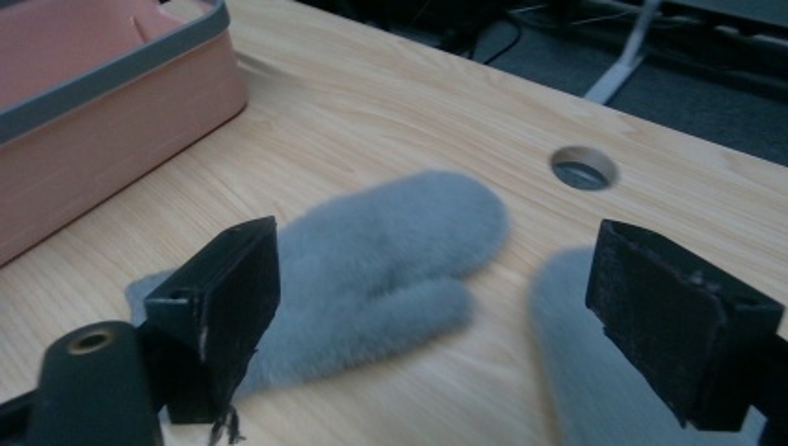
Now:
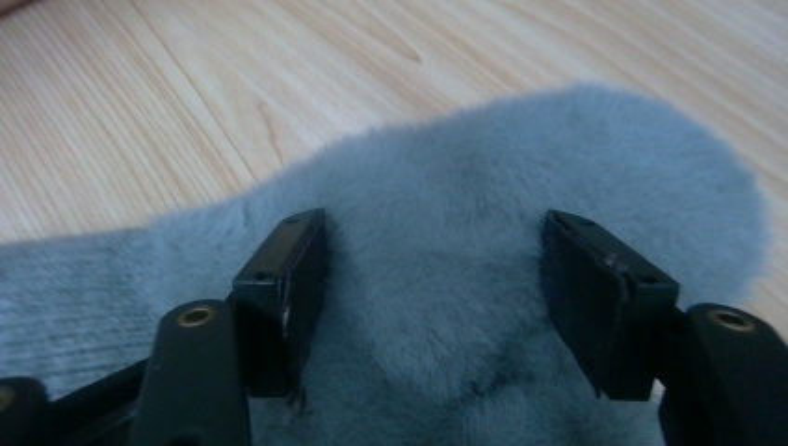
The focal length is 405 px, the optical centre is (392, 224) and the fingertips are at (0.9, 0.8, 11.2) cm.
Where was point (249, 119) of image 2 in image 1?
[270, 210]
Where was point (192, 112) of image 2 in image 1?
[241, 211]
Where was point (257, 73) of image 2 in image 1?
[272, 189]
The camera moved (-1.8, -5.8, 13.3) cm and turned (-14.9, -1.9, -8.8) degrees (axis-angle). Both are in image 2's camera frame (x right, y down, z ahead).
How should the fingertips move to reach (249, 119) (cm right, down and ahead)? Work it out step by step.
Match in image 1: (270, 210)
Lens distortion: small
Without the rotation = (270, 210) rotated by (14.9, 1.9, 8.8) degrees = (291, 83)
Disparity in x = 291 − 249 = 42 px
Pixels from centre = 291 − 392 = -101 px
Depth = (focal length × move right − pixels from centre × move ahead) ÷ disparity = (405 × (-1.8) − (-101) × 13.3) ÷ 42 = (-729 − (-1343.3)) ÷ 42 = 614.3 ÷ 42 = 14.6 cm
Right of the camera = (x − centre x) × depth ÷ focal length = (249 − 392) × 14.6 ÷ 405 = -5.2 cm
Down from the camera = (y − centre y) × depth ÷ focal length = (119 − 224) × 14.6 ÷ 405 = -3.8 cm
From the fingertips = (right, down, depth) − fingertips = (-5.2, -3.8, 14.6) − (0.9, 0.8, 11.2) = (-6.1, -4.6, 3.4) cm
Between the fingers? no
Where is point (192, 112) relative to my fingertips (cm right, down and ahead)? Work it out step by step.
Match in image 1: (241, 211)
Lens distortion: small
Without the rotation = (241, 211) rotated by (14.9, 1.9, 8.8) degrees = (261, 80)
Disparity in x = 261 − 192 = 69 px
Pixels from centre = 261 − 392 = -131 px
Depth = (focal length × move right − pixels from centre × move ahead) ÷ disparity = (405 × (-1.8) − (-131) × 13.3) ÷ 69 = (-729 − (-1742.3)) ÷ 69 = 1013.3 ÷ 69 = 14.7 cm
Right of the camera = (x − centre x) × depth ÷ focal length = (192 − 392) × 14.7 ÷ 405 = -7.3 cm
Down from the camera = (y − centre y) × depth ÷ focal length = (112 − 224) × 14.7 ÷ 405 = -4.1 cm
From the fingertips = (right, down, depth) − fingertips = (-7.3, -4.1, 14.7) − (0.9, 0.8, 11.2) = (-8.2, -4.9, 3.5) cm
Between the fingers? no
